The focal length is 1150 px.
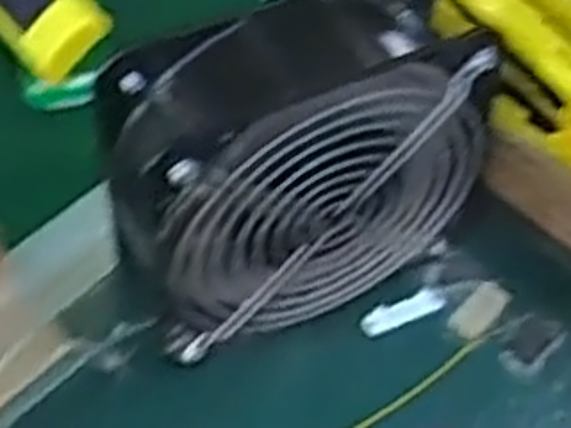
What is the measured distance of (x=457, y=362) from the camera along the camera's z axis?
51.8cm

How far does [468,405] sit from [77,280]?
181 mm

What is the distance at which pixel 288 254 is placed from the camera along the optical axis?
47.0 cm

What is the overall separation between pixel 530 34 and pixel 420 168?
94 millimetres

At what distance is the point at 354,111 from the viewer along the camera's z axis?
0.42 meters

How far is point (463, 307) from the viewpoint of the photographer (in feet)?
1.74

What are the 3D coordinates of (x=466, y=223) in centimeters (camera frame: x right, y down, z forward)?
(8.8, 0.5, 56.0)

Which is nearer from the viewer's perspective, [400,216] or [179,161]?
[179,161]

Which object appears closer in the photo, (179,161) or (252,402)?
(179,161)

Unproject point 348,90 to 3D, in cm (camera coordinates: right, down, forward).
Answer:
(2.3, -4.4, 41.0)

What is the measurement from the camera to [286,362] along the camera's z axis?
1.667ft

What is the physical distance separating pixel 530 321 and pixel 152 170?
0.22m

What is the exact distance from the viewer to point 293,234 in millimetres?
460

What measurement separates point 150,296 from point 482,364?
15.0cm

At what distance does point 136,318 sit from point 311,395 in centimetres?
8.3

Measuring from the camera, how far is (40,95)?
59.6cm

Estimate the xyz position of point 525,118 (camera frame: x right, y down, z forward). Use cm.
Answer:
(10.7, -4.3, 51.1)

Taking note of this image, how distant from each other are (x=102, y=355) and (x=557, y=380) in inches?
7.89

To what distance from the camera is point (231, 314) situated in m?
0.49

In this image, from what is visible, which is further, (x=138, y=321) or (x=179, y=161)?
(x=138, y=321)

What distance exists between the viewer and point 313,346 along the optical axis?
0.52m
